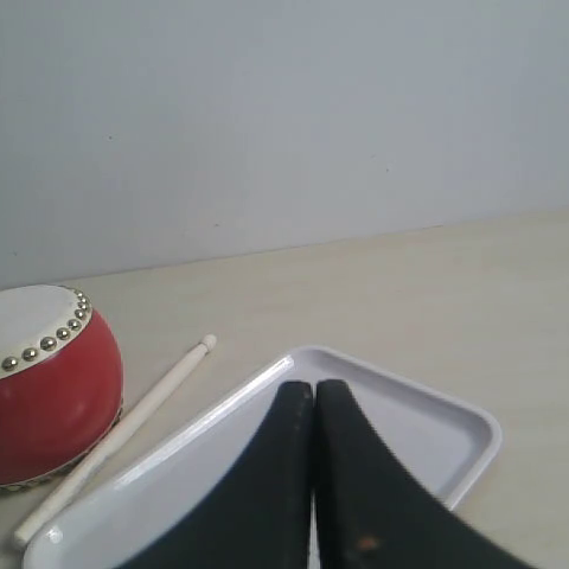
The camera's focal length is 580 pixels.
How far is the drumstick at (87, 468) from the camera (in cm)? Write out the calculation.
Actual size ~ 22.4 cm
Endpoints: (13, 547), (213, 336)
Apparent size = sqrt((213 - 13)**2 + (547 - 336)**2) = 291 px
Depth = focal length * actual size / apparent size = 580 * 22.4 / 291 = 44.6 cm
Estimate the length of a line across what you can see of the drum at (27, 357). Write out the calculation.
Actual size ~ 14.2 cm
Endpoints: (27, 287), (27, 484)
Apparent size = 484 - 287 = 197 px
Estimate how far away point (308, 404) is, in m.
0.103
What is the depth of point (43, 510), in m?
0.382
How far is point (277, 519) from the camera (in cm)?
7.0
